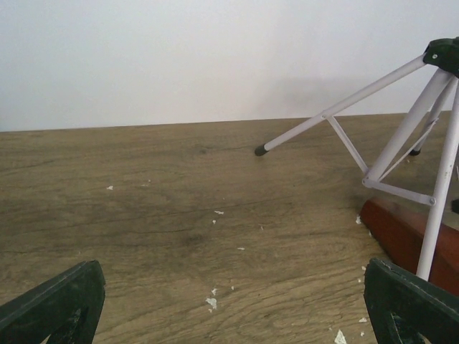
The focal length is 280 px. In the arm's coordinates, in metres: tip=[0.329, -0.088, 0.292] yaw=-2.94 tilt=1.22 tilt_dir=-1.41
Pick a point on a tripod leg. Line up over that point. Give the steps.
Tripod leg: at (417, 64)
Going straight down, the gripper lands: below the picture
Error right in the picture ≈ 0.227 m
Error up in the picture ≈ 0.289 m
Picture right, in the arm's axes = (cos(yaw), sin(yaw)) = (cos(-2.94), sin(-2.94)) = (-0.980, -0.200)
Picture up, in the arm's axes = (-sin(yaw), cos(yaw)) = (0.200, -0.980)
Move = error right × picture right + error up × picture up = 0.227 × (-0.980, -0.200) + 0.289 × (0.200, -0.980) = (-0.165, -0.329) m
Target = tip + move = (0.329, -0.088) + (-0.165, -0.329) = (0.164, -0.417) m
Distance to move = √((-0.165)² + (-0.329)²) = 0.368 m
Lined up before the move (within 0.02 m)? 0.368 ≥ 0.02, so no
